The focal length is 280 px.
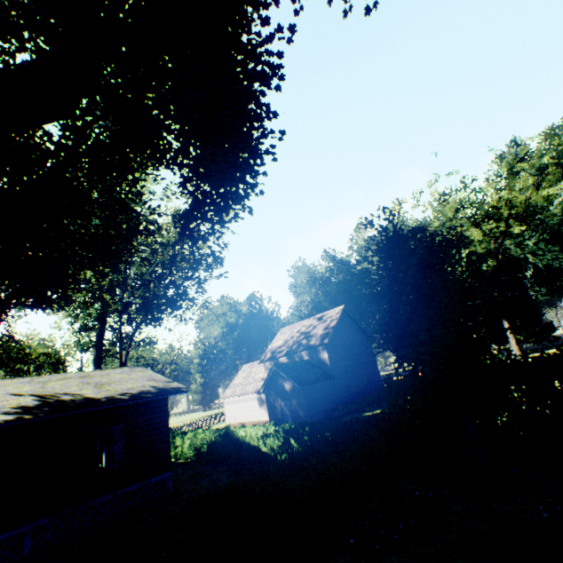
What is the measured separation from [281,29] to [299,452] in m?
17.3

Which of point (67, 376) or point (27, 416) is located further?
point (67, 376)

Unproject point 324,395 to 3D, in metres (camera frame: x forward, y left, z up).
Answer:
(27.60, -4.20, -11.11)

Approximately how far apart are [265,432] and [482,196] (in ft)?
92.7

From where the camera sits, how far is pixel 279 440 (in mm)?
14652

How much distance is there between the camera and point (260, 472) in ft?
25.1

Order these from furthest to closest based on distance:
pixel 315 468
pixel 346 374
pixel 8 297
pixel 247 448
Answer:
1. pixel 346 374
2. pixel 247 448
3. pixel 8 297
4. pixel 315 468

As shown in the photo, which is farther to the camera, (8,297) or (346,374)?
(346,374)

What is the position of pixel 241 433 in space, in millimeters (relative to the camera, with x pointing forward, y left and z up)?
(16799, 2386, -9023)

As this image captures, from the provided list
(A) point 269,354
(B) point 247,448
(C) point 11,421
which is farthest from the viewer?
(A) point 269,354

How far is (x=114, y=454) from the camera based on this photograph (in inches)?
718

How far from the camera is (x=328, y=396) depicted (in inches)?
1099

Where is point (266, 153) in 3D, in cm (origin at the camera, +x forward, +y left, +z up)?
(1045, 53, 471)

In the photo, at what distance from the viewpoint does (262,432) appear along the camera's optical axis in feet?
51.4

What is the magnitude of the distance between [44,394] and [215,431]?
10.6 metres

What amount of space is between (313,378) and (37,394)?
68.3 feet

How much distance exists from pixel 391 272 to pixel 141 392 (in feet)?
39.7

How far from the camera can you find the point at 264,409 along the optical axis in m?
36.0

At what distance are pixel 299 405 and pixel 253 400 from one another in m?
13.6

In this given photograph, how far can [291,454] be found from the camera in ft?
48.3

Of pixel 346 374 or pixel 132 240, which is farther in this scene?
pixel 346 374

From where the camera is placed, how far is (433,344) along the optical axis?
362 inches

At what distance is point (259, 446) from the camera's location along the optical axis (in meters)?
15.5
